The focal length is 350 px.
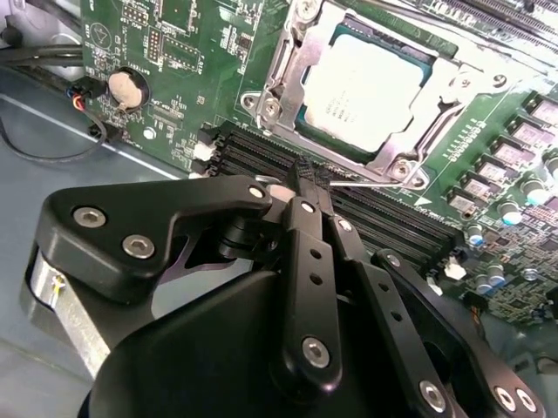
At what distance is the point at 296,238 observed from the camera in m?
0.095

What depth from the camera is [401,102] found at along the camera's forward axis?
0.146 m

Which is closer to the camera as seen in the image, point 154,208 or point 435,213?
point 154,208

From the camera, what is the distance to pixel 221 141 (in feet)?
0.586

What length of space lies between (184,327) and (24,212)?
5.83 inches

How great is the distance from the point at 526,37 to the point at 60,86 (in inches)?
9.96

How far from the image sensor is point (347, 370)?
7.1 centimetres

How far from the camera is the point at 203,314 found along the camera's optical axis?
0.067 meters

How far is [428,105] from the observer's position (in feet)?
0.475

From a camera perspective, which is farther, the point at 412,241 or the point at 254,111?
the point at 412,241

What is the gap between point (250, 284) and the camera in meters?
0.081

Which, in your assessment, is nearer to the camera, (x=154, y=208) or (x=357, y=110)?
(x=154, y=208)

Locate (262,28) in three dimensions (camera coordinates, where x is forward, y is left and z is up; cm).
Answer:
(15.1, 0.6, 7.9)

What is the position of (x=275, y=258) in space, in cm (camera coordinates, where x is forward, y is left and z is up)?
(10.2, 0.1, -1.5)

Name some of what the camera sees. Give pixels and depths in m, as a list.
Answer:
- green circuit board [175, 52]: 0.170 m
- cpu [362, 87]: 0.147 m
- thin silver lever [375, 183]: 0.178 m
- cover [292, 65]: 0.151 m

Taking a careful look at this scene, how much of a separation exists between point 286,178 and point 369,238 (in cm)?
7.6

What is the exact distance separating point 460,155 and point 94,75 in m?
0.197

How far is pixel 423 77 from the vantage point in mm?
138
